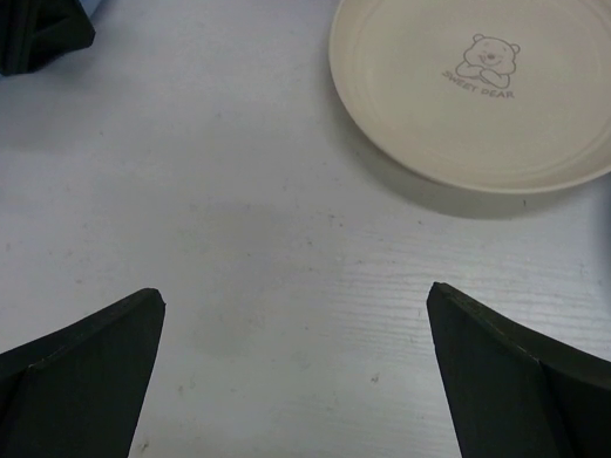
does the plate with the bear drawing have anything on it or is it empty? it's empty
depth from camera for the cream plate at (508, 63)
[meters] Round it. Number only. 0.29
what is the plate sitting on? a scuffed white tabletop
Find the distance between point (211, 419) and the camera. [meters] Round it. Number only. 0.24
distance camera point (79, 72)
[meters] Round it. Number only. 0.33
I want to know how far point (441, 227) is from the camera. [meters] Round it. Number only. 0.26
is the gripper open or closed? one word open
